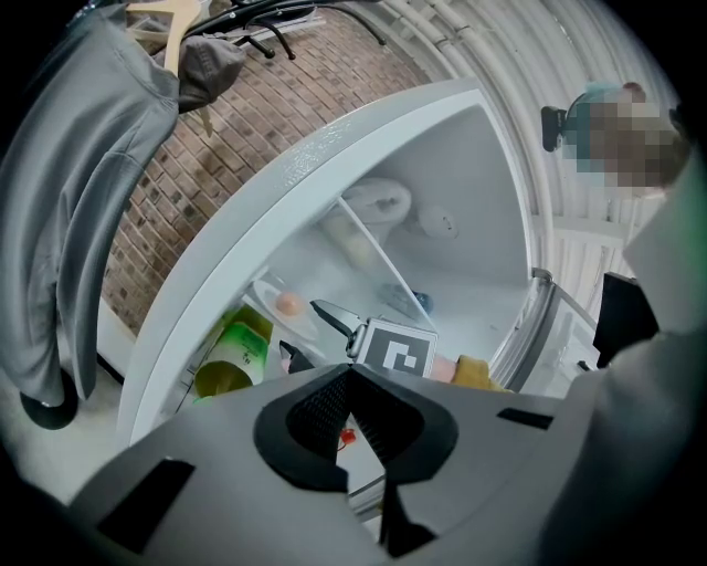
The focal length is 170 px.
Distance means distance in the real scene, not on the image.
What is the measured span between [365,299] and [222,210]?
55.7 centimetres

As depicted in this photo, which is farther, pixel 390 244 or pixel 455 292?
pixel 390 244

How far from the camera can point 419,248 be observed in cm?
53.3

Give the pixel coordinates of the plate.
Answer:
(266, 295)

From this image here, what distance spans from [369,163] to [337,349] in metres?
0.572

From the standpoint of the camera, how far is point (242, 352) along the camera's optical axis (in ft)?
0.668

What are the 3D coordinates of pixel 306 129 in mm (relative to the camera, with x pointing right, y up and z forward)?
(-176, 595, 506)

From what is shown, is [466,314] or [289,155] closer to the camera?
[289,155]

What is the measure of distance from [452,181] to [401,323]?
1.337 feet

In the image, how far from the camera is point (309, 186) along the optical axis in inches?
3.36

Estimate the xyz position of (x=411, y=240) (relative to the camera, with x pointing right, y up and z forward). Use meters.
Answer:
(0.199, 0.137, 0.527)

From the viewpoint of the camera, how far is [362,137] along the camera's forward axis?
0.288ft

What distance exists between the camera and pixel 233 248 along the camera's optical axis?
3.04 inches

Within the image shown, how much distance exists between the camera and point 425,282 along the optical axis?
0.542m

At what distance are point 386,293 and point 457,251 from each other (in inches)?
10.42

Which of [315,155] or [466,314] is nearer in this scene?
[315,155]

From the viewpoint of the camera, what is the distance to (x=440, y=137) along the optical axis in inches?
8.37

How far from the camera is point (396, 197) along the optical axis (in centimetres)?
33.1
